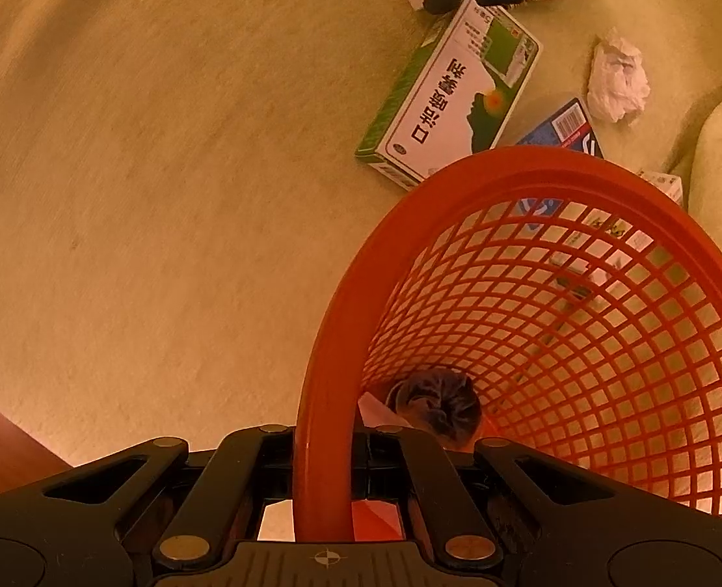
What's the depth of point x=227, y=116 in this frame? Roughly is fine. Tell me briefly. Roughly 9 inches.
point x=449, y=528 further than 2 inches from cam
True or false? True
How far from the camera would you say point x=342, y=224 is? Roughly is fine. Tell me briefly. 10 inches.
Report the depth value at point x=173, y=243. Roughly is fine. Tell me briefly. Somewhere near 9 inches.
At what distance from the camera does point x=194, y=339 appear? Roughly is fine. Answer in a sentence. I'd estimate 9 inches.
I want to know how far point x=78, y=249 is from the camera. Roughly is fine. Answer in a sentence. The camera is 8 inches from point x=78, y=249.
How much distance lies between point x=145, y=509 and point x=78, y=249, point to point? Roughly is fine. Answer in a sentence. It comes to 7 inches.
